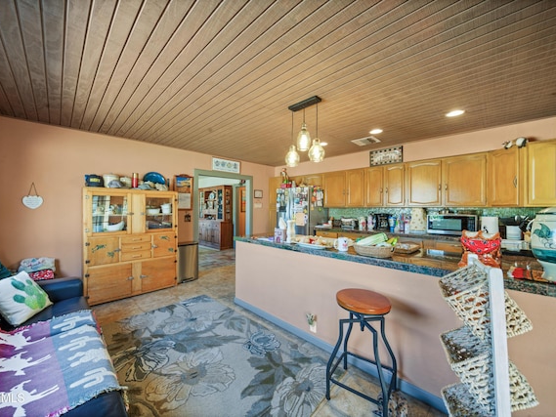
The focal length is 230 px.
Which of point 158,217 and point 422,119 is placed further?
point 158,217

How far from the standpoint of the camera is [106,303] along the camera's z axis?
3141 mm

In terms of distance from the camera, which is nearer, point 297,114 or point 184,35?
point 184,35

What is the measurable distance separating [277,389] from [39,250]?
360 cm

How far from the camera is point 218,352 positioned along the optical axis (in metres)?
2.10

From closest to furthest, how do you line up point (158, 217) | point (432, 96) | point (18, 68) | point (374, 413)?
point (374, 413)
point (18, 68)
point (432, 96)
point (158, 217)

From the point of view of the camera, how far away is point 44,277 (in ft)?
9.15

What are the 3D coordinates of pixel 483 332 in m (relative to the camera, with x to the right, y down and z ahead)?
(0.66, 0.40, 0.78)

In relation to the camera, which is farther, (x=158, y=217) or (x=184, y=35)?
(x=158, y=217)

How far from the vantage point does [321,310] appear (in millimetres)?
2208

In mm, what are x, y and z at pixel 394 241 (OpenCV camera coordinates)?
(918, 265, 1884)

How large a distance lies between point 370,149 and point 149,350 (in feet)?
14.8

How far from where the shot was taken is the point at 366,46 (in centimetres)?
167

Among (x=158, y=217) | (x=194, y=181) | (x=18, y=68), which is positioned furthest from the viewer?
(x=194, y=181)

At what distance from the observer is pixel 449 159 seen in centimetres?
365

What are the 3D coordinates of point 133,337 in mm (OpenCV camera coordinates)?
(-1491, 1324, 2285)

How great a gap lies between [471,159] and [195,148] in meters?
4.52

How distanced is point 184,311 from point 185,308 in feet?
0.28

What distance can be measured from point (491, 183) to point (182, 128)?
174 inches

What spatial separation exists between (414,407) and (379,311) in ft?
2.54

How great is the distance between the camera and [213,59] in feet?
5.83

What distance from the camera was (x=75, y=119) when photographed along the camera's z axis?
115 inches

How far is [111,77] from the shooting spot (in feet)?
6.52
